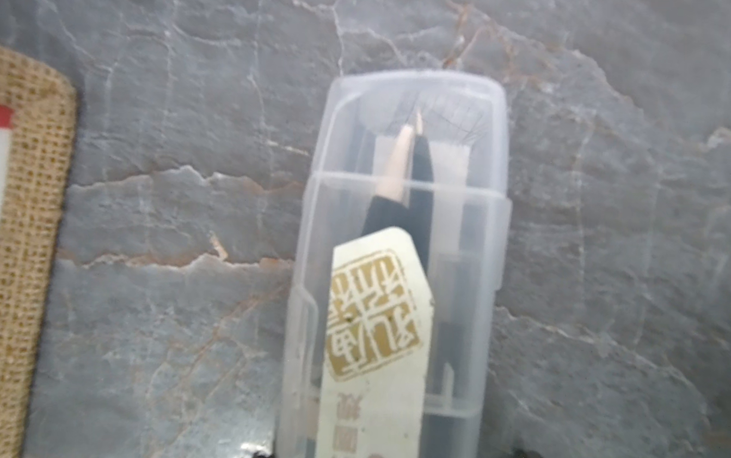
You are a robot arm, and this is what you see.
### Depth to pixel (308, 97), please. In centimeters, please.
9.9 cm

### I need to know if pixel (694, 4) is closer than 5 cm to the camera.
no

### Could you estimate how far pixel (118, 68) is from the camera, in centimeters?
10.5 cm

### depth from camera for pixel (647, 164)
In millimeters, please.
88 mm

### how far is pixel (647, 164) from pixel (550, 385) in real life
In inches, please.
2.3 in

